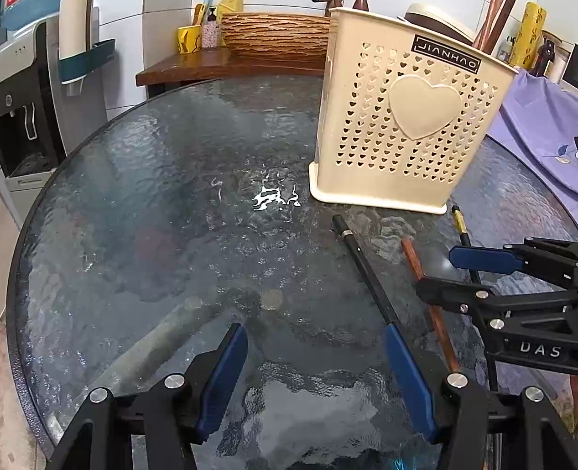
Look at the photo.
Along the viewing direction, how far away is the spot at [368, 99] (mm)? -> 168 mm
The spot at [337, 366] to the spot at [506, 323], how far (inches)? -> 3.6 in
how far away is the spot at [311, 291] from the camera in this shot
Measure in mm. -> 174 mm
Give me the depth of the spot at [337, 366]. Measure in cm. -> 14.0 cm
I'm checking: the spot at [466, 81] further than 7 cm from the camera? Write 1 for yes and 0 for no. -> 1
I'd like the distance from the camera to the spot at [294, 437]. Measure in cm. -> 11.2 cm
